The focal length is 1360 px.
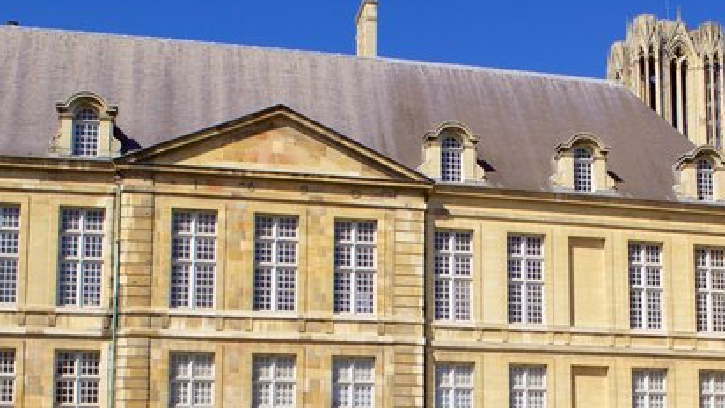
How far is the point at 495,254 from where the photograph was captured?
3476 centimetres

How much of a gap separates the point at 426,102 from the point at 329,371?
9040 millimetres

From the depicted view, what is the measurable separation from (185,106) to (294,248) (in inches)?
208

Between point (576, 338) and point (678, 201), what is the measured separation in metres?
4.84

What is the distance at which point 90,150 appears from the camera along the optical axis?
34.1 m

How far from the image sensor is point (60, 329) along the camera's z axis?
32.6m

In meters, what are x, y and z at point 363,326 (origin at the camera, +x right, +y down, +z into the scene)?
(0.03, 2.99, 33.38)

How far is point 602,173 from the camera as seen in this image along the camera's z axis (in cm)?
3618

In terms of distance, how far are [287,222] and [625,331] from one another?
9.15 metres

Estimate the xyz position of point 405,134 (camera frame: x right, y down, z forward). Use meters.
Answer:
(1.18, -1.85, 36.99)

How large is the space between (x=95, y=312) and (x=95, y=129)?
4563 millimetres

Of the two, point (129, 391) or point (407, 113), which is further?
point (407, 113)

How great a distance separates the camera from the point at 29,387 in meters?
32.3

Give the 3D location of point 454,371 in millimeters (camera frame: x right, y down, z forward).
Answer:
(2313, 4215, 34065)

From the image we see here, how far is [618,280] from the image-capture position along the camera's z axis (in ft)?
116

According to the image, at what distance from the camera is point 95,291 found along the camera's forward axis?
33.2m

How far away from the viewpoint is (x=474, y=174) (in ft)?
117

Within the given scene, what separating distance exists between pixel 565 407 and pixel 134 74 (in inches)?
558

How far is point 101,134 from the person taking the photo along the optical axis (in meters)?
34.1
